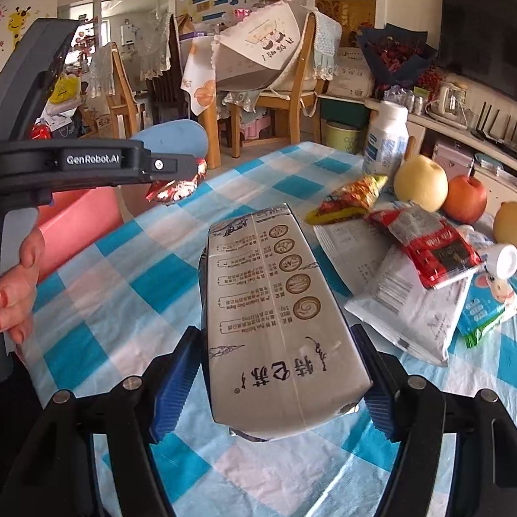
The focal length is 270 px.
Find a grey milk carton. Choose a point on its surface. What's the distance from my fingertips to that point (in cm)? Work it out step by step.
Where the fingertips would meet: pixel (277, 335), depth: about 12.9 cm
Grey milk carton: pixel (279, 317), depth: about 10.0 cm
Forward = object depth - fingertip depth = 10.0 - 12.9 = -2.9 cm
Right of the fingertips: about 0.1 cm
Down from the fingertips: about -1.5 cm
Straight-line distance = sqrt(forward^2 + right^2 + down^2) = sqrt((-2.9)^2 + 0.1^2 + (-1.5)^2) = 3.3 cm
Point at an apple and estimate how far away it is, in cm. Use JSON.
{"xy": [465, 196], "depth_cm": 29.9}
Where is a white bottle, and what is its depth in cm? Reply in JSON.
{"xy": [385, 138], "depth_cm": 31.3}
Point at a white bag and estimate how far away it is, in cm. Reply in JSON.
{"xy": [413, 309], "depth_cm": 18.6}
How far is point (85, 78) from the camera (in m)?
1.97
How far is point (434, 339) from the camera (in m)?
0.17
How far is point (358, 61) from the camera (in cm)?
115.5
